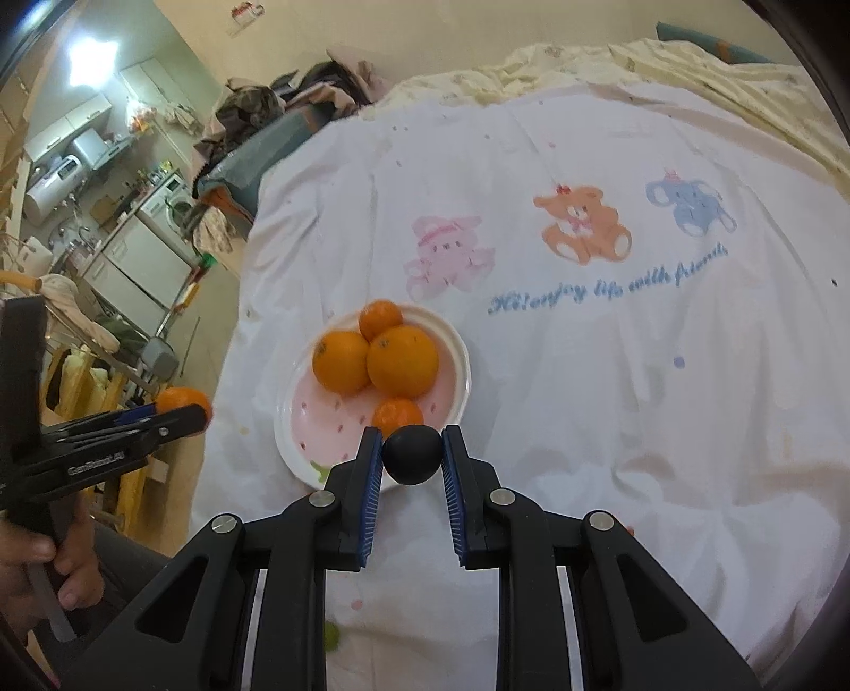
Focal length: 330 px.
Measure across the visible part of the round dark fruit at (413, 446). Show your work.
Physical size ~ 2.3 cm
Edge pixels: (413, 424), (413, 485)
Size in pixels = 485 - 424 = 61 px
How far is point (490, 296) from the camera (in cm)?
31.1
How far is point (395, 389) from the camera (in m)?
0.274
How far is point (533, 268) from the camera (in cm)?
30.8
